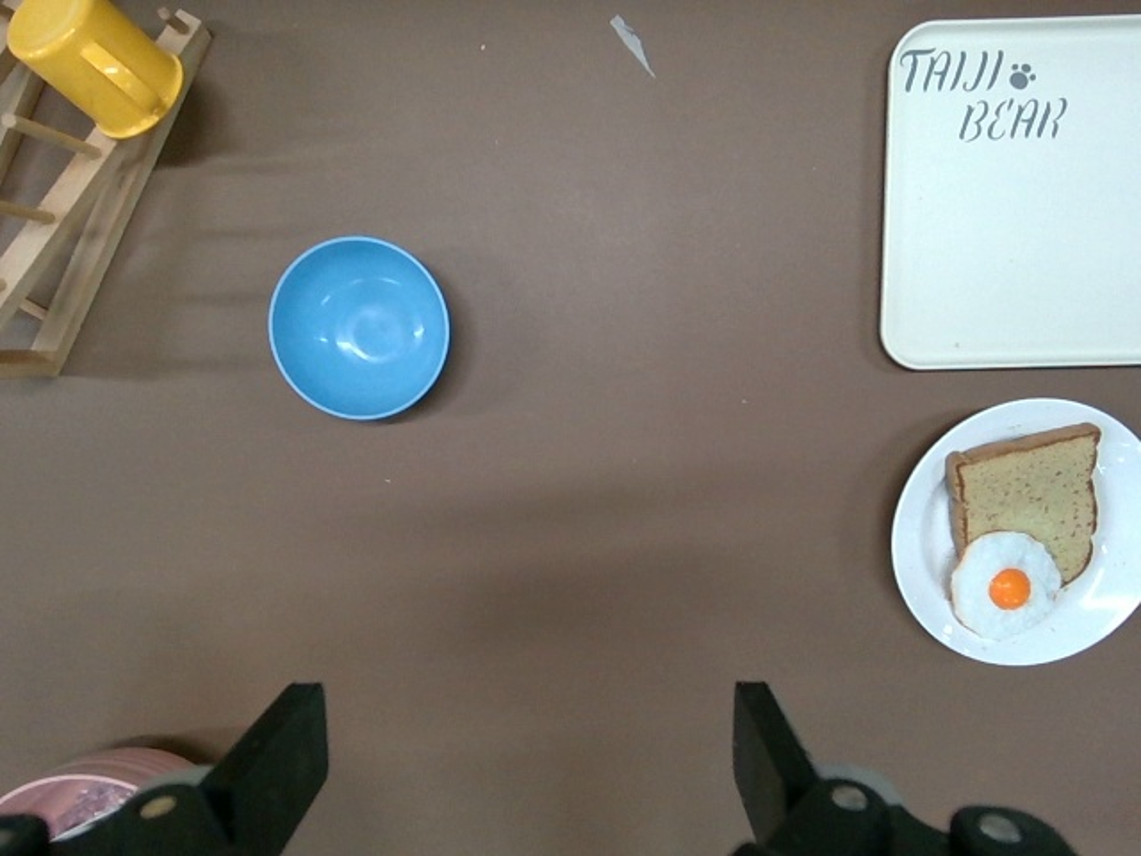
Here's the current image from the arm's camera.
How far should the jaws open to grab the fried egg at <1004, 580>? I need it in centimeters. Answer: It measures about 8.1 cm.
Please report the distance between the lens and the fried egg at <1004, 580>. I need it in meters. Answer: 0.549 m, roughly.
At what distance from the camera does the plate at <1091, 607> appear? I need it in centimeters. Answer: It's about 56.4 cm away.
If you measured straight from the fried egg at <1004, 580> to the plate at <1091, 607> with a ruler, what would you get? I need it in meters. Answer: I'd say 0.087 m.
